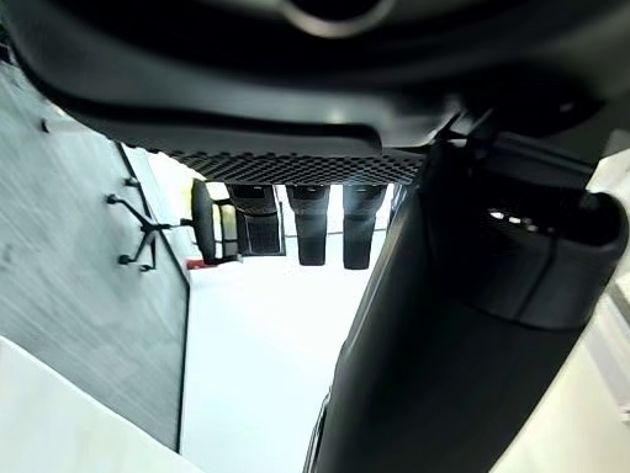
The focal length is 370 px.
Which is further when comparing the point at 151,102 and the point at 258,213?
the point at 258,213

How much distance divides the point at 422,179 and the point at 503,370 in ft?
0.115

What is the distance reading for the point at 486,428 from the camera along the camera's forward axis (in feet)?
0.212

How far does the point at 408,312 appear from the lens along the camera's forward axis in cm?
6.0

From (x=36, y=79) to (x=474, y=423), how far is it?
91mm

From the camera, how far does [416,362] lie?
0.202ft

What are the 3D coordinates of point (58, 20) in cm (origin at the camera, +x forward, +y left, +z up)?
(5.3, 3.4, 2.9)

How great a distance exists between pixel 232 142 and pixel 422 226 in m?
0.036

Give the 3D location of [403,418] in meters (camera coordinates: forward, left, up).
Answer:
(0.067, -0.016, -0.034)

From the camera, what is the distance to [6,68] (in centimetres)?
139.8

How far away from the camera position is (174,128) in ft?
0.216

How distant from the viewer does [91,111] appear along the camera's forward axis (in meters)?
0.064

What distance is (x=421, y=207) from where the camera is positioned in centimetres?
6.2

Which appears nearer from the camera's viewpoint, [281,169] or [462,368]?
[462,368]

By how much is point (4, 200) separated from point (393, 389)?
1.619m

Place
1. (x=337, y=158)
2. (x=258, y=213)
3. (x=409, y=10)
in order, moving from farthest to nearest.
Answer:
(x=258, y=213), (x=337, y=158), (x=409, y=10)

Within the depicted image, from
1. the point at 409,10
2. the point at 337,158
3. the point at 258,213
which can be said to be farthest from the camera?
the point at 258,213

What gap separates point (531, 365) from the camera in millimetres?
60

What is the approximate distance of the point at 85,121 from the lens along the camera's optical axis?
2.65 inches

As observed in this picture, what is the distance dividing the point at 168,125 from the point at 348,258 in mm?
119

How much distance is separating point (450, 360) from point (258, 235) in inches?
4.24

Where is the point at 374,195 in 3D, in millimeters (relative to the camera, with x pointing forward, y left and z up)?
(151, -24, 17)

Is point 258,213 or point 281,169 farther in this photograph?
point 258,213
